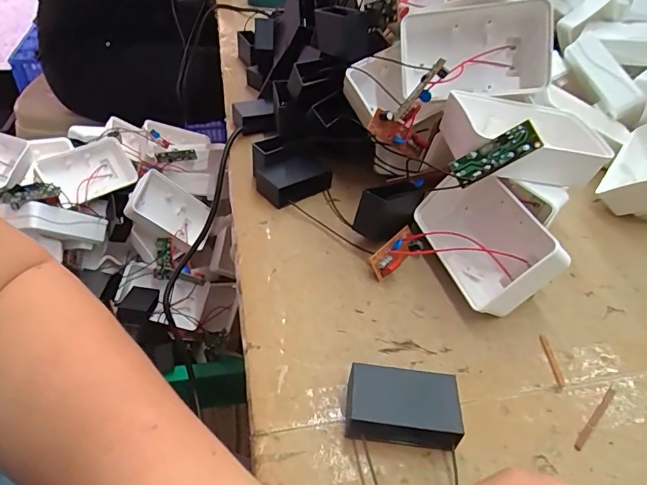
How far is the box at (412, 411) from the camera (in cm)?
20.7
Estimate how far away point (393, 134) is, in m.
0.296
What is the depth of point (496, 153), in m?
0.238
